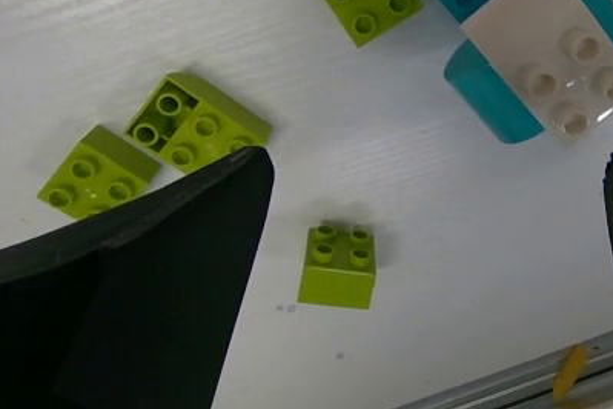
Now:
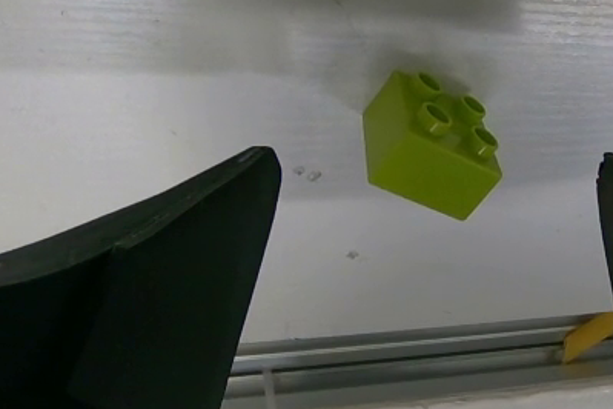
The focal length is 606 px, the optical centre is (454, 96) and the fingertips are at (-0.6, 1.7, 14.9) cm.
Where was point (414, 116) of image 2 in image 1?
[310, 253]
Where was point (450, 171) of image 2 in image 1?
[343, 281]
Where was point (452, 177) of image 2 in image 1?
[346, 284]
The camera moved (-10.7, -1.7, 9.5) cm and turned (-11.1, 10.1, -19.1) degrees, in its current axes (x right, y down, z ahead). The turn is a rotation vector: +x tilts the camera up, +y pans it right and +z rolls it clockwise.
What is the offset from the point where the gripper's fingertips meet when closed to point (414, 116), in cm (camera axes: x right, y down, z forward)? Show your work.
Match in image 1: (310, 253)
Lens distortion: small
Without the rotation = (310, 253) rotated by (11.1, -10.1, 19.1) degrees = (171, 65)
Disparity in x = 171 - 414 = -243 px
Pixels from centre = 171 - 454 = -283 px
Depth = (focal length * move right - pixels from centre * move ahead) / disparity = (606 * (-10.7) - (-283) * 9.5) / (-243) = (-6484.2 - (-2688.5)) / (-243) = -3795.7 / (-243) = 15.6 cm
Right of the camera = (x - centre x) * depth / focal length = (414 - 454) * 15.6 / 606 = -1.0 cm
Down from the camera = (y - centre y) * depth / focal length = (116 - 96) * 15.6 / 606 = 0.5 cm
From the fingertips = (right, down, depth) - fingertips = (-1.0, 0.5, 15.6) - (-0.6, 1.7, 14.9) = (-0.4, -1.2, 0.7) cm
Between the fingers? maybe
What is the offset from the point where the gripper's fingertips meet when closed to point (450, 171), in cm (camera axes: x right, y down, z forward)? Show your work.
Match in image 1: (343, 281)
Lens distortion: small
Without the rotation = (343, 281) rotated by (11.1, -10.1, 19.1) degrees = (198, 102)
Disparity in x = 198 - 450 = -252 px
Pixels from centre = 198 - 454 = -256 px
Depth = (focal length * move right - pixels from centre * move ahead) / disparity = (606 * (-10.7) - (-256) * 9.5) / (-252) = (-6484.2 - (-2432)) / (-252) = -4052.2 / (-252) = 16.1 cm
Right of the camera = (x - centre x) * depth / focal length = (450 - 454) * 16.1 / 606 = -0.1 cm
Down from the camera = (y - centre y) * depth / focal length = (171 - 96) * 16.1 / 606 = 2.0 cm
From the fingertips = (right, down, depth) - fingertips = (-0.1, 2.0, 16.1) - (-0.6, 1.7, 14.9) = (0.5, 0.3, 1.2) cm
Between the fingers? maybe
